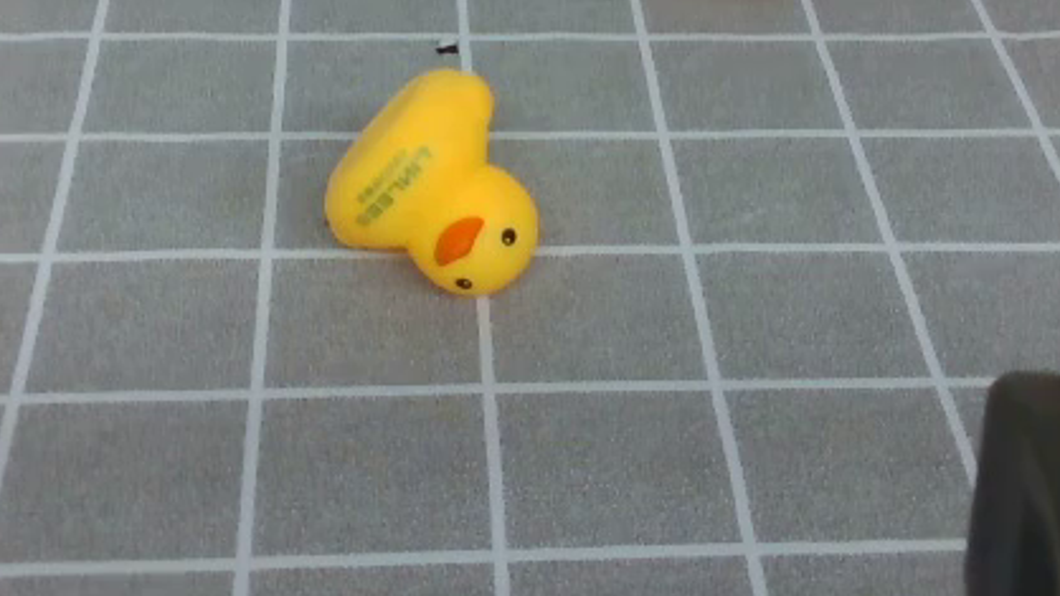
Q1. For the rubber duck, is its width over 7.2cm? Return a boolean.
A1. False

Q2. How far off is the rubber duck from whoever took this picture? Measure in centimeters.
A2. Approx. 33.0cm.

